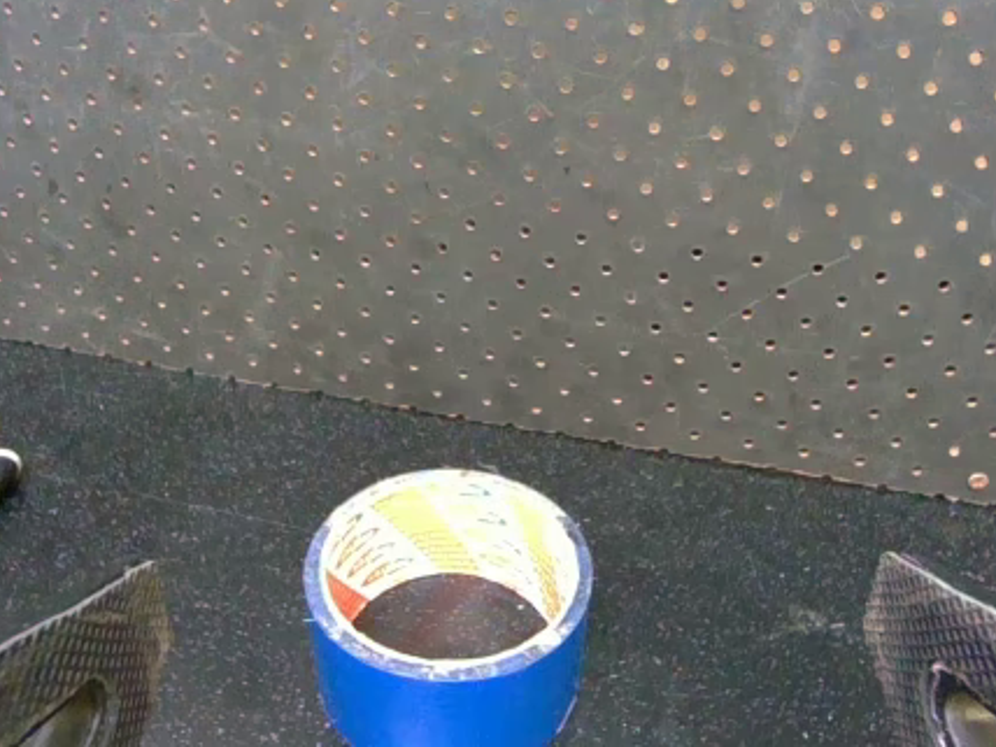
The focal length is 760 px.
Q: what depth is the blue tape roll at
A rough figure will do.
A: 11 in.
